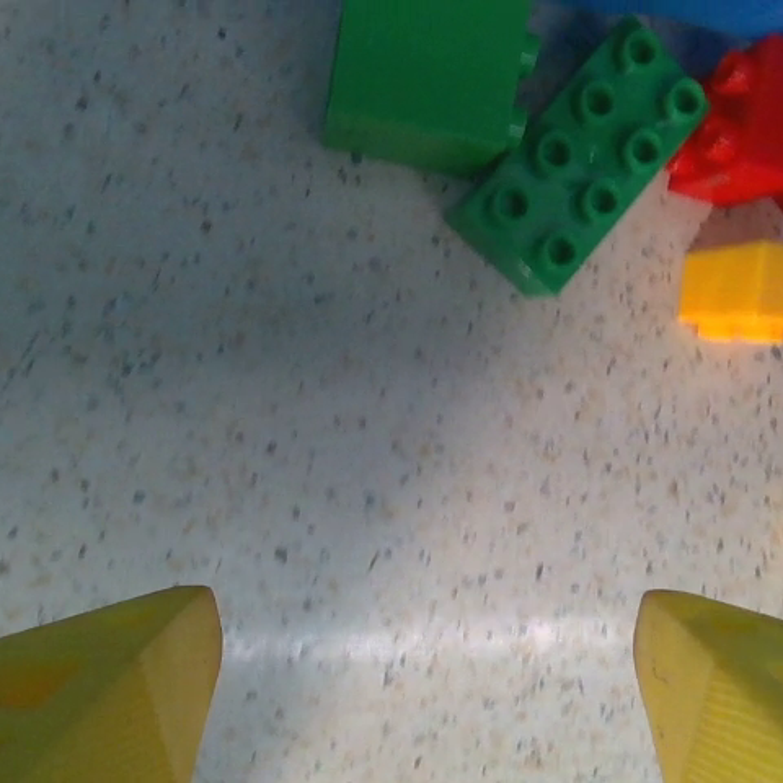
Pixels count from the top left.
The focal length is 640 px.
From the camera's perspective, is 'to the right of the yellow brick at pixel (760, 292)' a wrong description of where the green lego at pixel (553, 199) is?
Yes
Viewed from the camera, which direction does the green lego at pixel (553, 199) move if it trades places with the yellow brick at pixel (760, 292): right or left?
Right
